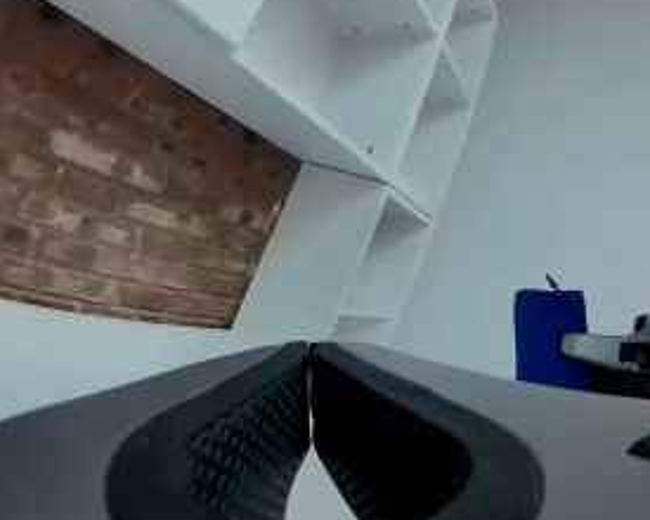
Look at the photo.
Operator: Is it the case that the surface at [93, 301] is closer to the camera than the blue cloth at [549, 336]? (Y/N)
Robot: N
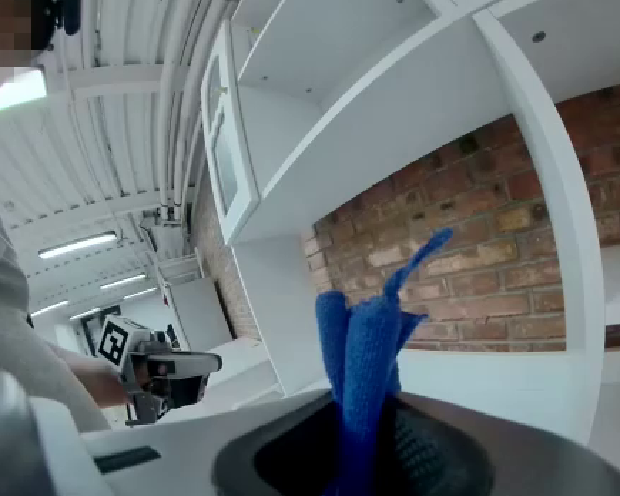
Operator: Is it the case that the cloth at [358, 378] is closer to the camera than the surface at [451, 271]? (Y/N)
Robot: Y
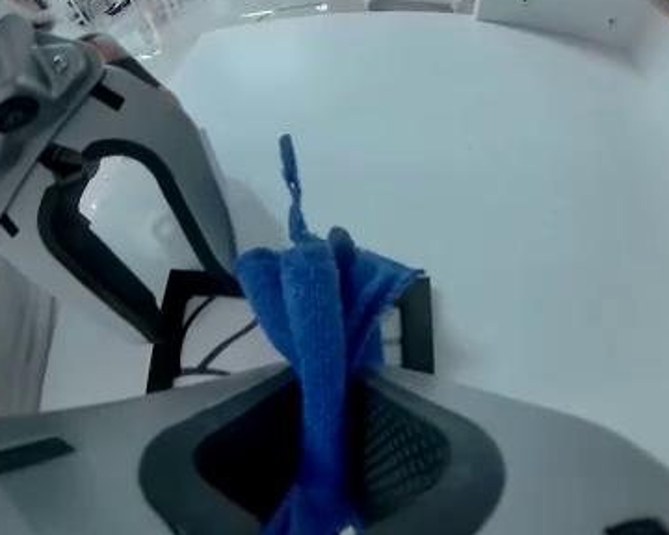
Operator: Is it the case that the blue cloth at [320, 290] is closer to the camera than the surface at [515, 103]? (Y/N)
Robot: Y
